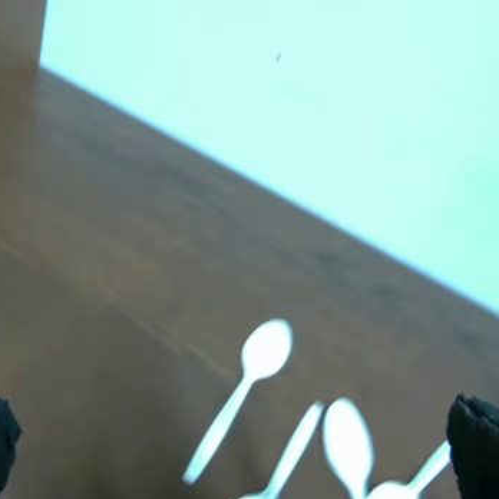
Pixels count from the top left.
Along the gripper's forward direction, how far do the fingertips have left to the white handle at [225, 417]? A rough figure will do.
19 centimeters

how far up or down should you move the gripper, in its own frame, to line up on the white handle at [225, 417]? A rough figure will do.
down 19 centimeters

